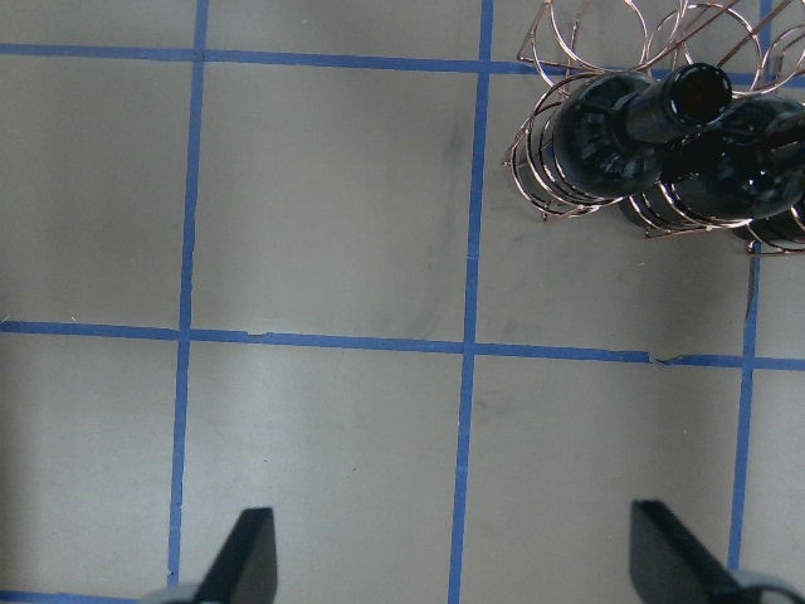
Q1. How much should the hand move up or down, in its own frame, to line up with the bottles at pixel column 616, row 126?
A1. A correction of 0.136 meters up.

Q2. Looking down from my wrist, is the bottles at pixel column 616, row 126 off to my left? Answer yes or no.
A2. no

